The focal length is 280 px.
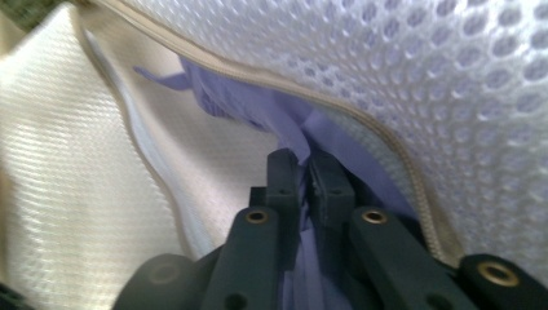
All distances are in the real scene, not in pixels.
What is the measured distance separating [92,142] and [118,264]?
0.240 ft

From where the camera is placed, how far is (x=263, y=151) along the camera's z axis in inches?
4.76

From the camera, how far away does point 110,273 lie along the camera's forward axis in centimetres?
12.0

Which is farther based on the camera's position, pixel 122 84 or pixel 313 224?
pixel 122 84

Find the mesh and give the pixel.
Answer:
(453, 83)

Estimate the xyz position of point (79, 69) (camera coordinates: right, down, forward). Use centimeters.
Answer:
(-11.0, -4.9, 15.9)

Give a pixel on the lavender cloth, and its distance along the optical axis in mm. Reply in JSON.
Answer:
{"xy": [259, 107], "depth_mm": 107}

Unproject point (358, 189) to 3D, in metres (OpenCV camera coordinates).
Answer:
(0.027, 0.011, 0.088)

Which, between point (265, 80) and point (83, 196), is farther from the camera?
point (83, 196)

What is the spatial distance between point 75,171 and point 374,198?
0.492 ft

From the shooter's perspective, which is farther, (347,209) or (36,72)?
(36,72)

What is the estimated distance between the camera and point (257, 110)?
0.354ft

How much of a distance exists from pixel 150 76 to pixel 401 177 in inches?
6.04

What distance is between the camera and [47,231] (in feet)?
0.445

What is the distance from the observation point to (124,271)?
0.119m

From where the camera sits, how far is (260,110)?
0.352ft

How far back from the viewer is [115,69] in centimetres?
16.8

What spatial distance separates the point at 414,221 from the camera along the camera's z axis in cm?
8.0

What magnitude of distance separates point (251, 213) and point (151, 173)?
86 mm
